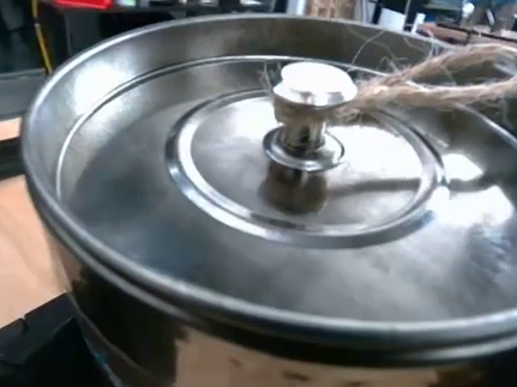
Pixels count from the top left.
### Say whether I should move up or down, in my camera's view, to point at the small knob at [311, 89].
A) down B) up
B)

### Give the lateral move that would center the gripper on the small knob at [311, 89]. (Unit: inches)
Right: 0.2 in

